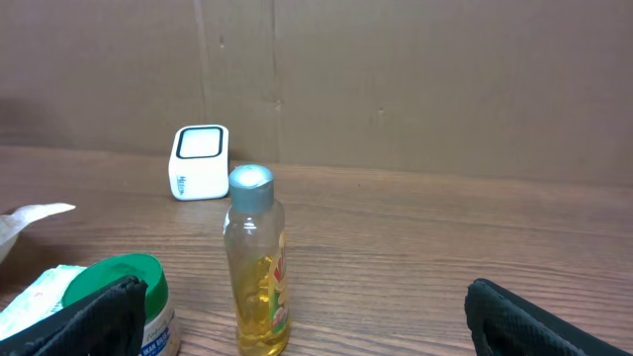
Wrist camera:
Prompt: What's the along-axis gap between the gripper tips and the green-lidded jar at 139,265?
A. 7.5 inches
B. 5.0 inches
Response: B

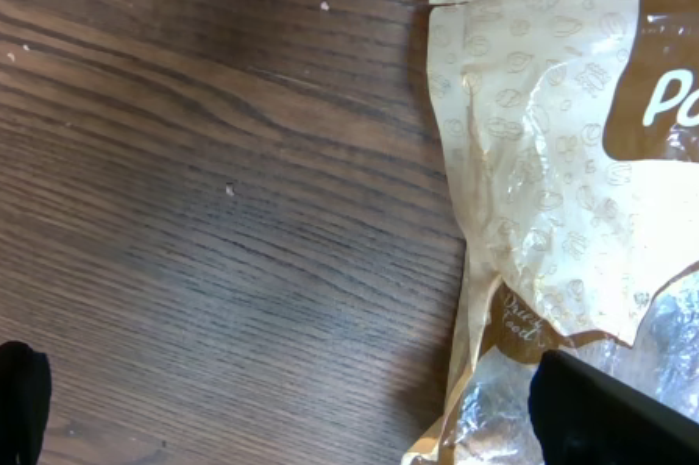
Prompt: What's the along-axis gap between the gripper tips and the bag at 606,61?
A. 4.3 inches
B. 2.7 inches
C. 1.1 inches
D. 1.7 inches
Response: D

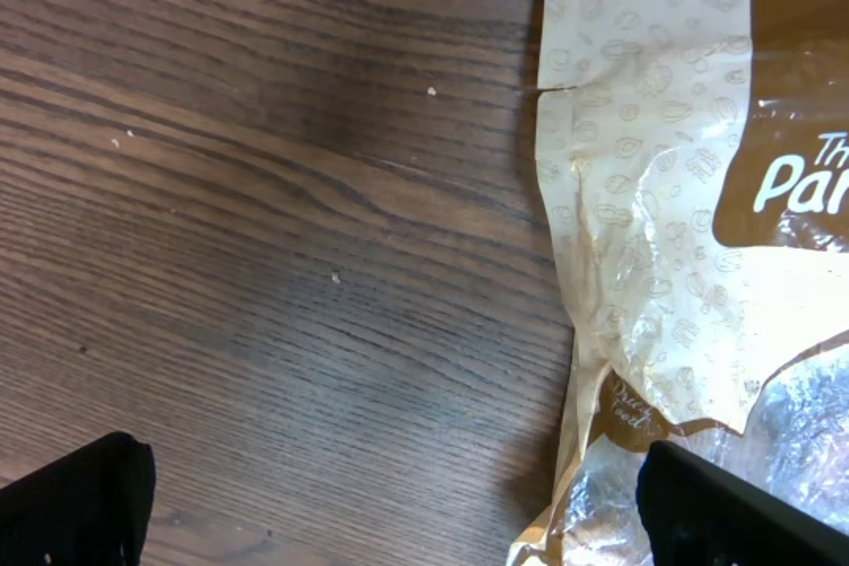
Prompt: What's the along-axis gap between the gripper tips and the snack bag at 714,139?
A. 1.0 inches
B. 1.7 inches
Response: B

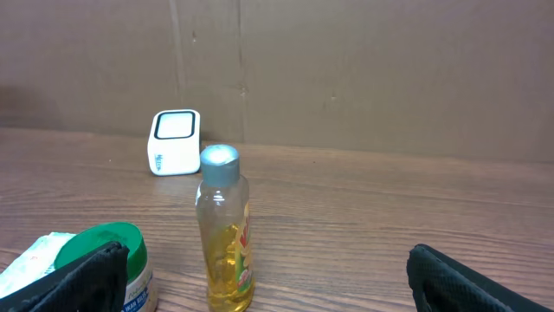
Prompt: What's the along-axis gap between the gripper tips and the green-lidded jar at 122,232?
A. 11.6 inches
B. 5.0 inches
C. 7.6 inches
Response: B

